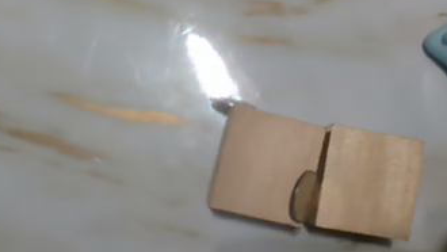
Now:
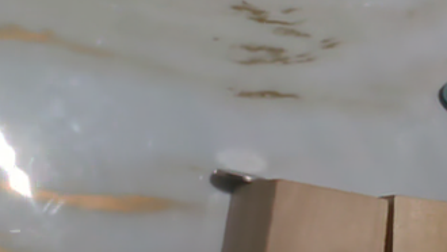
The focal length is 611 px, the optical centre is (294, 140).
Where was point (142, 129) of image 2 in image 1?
[162, 63]
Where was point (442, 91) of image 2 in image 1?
[424, 42]
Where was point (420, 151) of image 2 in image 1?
[398, 92]
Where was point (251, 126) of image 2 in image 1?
[248, 65]
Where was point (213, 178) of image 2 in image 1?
[214, 103]
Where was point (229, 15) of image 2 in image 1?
out of view
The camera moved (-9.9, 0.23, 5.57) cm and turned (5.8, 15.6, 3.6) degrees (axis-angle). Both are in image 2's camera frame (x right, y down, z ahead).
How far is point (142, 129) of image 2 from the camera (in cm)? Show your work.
Same point in image 1: (162, 63)
Lens distortion: small
Corrected for the turn = (162, 63) rotated by (-5.8, -15.6, -3.6) degrees = (-29, 136)
Shift in x = -29 − 142 = -171 px
Pixels from centre = -29 − 294 = -323 px
Depth = (focal length × move right − pixels from centre × move ahead) ÷ shift = (611 × (-9.9) − (-323) × 5.57) ÷ (-171) = (-6048.9 − (-1799.11)) ÷ (-171) = -4249.79 ÷ (-171) = 24.9 cm
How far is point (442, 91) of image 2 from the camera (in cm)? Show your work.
Same point in image 1: (424, 42)
Lens distortion: small
Corrected for the turn = (424, 42) rotated by (-5.8, -15.6, -3.6) degrees = (251, 104)
Shift in x = 251 − 442 = -191 px
Pixels from centre = 251 − 294 = -43 px
Depth = (focal length × move right − pixels from centre × move ahead) ÷ shift = (611 × (-9.9) − (-43) × 5.57) ÷ (-191) = (-6048.9 − (-239.51)) ÷ (-191) = -5809.39 ÷ (-191) = 30.4 cm
